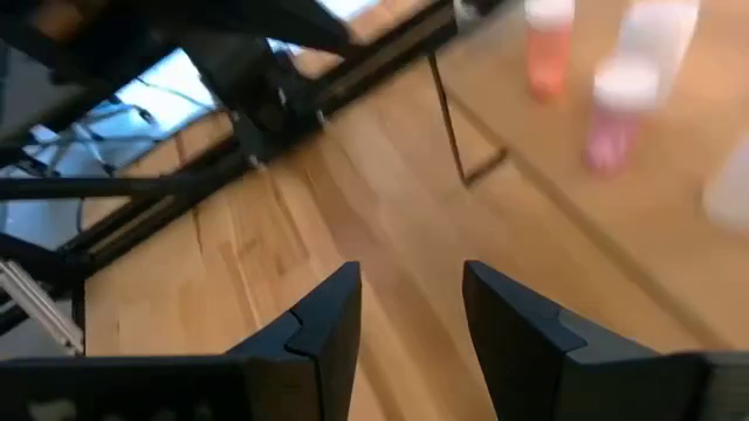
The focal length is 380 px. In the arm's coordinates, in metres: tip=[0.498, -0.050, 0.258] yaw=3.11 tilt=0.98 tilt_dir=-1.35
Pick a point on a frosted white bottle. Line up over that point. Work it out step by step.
Frosted white bottle: at (727, 191)
Spot straight below the gripper: (500, 392)
Error right in the image ≈ 0.141 m
Error up in the image ≈ 0.073 m
Image right, in the arm's axes = (cos(yaw), sin(yaw)) = (cos(3.11), sin(3.11)) = (-1.000, 0.032)
Image up, in the arm's axes = (-sin(yaw), cos(yaw)) = (-0.032, -1.000)
Move = error right × image right + error up × image up = 0.141 × (-1.000, 0.032) + 0.073 × (-0.032, -1.000) = (-0.143, -0.068) m
Goal = tip + move = (0.498, -0.050) + (-0.143, -0.068) = (0.355, -0.118) m
Length of the move = √((-0.143)² + (-0.068)²) = 0.158 m
Already lined up (within 0.02 m)? 0.158 ≥ 0.02, so no
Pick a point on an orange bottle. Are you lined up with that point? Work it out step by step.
Orange bottle: at (550, 52)
Spot straight below the gripper: (500, 392)
Error right in the image ≈ 0.072 m
Error up in the image ≈ 0.161 m
Image right, in the arm's axes = (cos(yaw), sin(yaw)) = (cos(3.11), sin(3.11)) = (-1.000, 0.032)
Image up, in the arm's axes = (-sin(yaw), cos(yaw)) = (-0.032, -1.000)
Move = error right × image right + error up × image up = 0.072 × (-1.000, 0.032) + 0.161 × (-0.032, -1.000) = (-0.077, -0.159) m
Goal = tip + move = (0.498, -0.050) + (-0.077, -0.159) = (0.421, -0.209) m
Length of the move = √((-0.077)² + (-0.159)²) = 0.177 m
Lined up (within 0.02 m)? 0.177 ≥ 0.02, so no
